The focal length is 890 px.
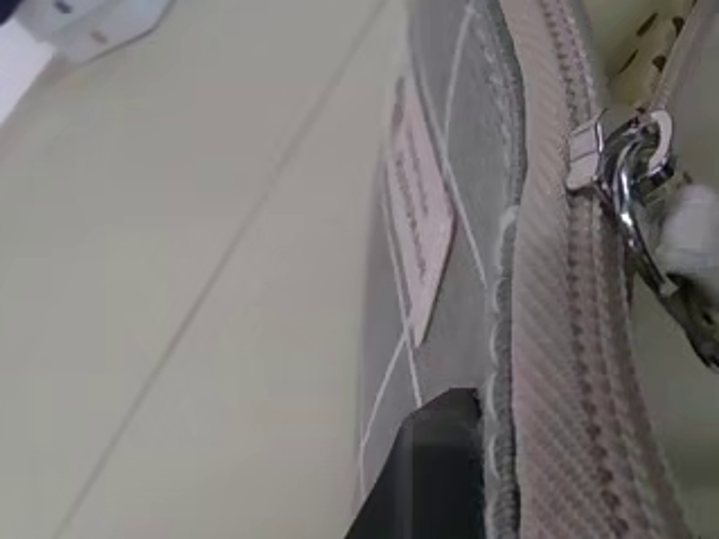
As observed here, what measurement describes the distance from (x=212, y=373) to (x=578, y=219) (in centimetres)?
21.6

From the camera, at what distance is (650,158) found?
7.3 centimetres

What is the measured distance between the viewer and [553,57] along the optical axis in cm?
8.8

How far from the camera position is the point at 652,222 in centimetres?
7.1

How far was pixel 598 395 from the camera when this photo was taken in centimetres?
6.3

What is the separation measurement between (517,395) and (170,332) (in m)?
0.259

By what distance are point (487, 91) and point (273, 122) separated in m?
0.266

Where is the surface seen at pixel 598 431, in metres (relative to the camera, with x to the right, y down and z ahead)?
(0.017, 0.011, 0.061)

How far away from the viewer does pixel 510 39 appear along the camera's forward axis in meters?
0.096

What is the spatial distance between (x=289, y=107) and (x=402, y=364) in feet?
0.780

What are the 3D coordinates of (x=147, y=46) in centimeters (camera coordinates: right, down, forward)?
(-12.4, -13.1, 54.7)

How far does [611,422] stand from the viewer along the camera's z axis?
0.061m

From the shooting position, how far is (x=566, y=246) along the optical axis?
7.2cm

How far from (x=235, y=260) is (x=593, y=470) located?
26.1 cm

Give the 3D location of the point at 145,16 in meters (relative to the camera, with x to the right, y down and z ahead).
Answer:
(-0.126, -0.149, 0.552)

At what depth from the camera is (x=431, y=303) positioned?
120 mm

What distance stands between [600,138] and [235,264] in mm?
244

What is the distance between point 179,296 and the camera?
1.063 ft
